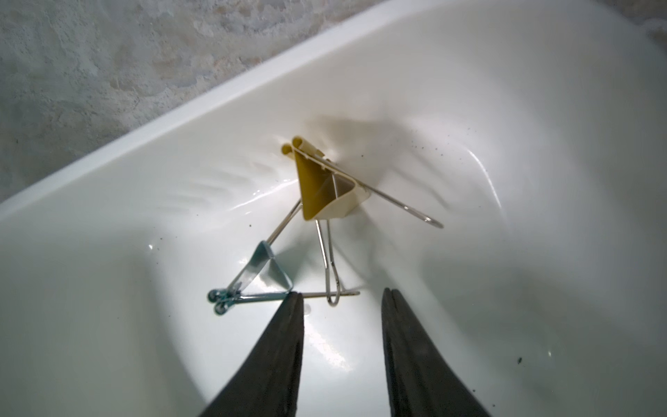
**Question:** Where along the depth axis is the surface at (146, 14), counting from the camera? Answer in a sentence.
**Answer:** It's 16.2 centimetres away.

**Question:** From the camera's point of view, which is nearer: the surface at (202, 340) or the surface at (562, 349)? Answer in a sentence.
**Answer:** The surface at (562, 349) is nearer the lens.

**Question:** Not the pixel distance, the real one: how far is the surface at (202, 340) from the surface at (146, 14)? Tell me briefly.
**Answer:** Roughly 20.6 centimetres.

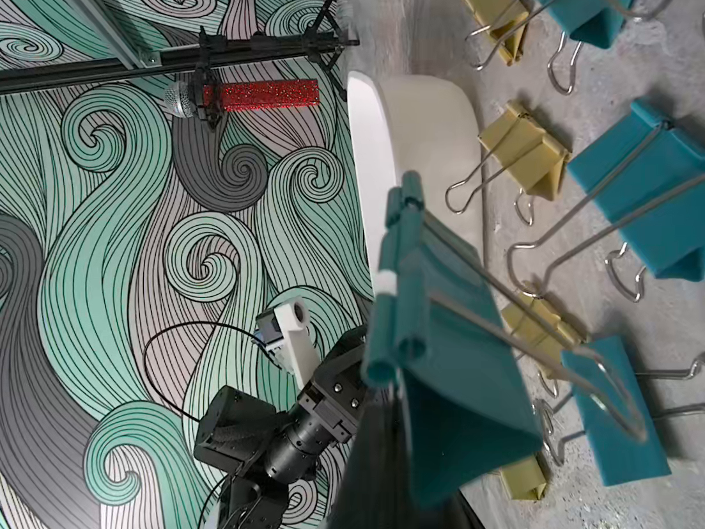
**Question:** Where along the depth axis is the surface at (13, 110), counting from the camera? Answer in a sentence.
**Answer:** It's 92.4 centimetres away.

**Question:** From the camera's point of view, which is nearer: the surface at (183, 420) or the surface at (676, 74)? Answer in a sentence.
**Answer:** The surface at (676, 74) is nearer the lens.

**Question:** Not the pixel distance, the real one: how far is the surface at (13, 110) from the surface at (667, 192)? Tell me briefly.
**Answer:** Roughly 115.2 centimetres.

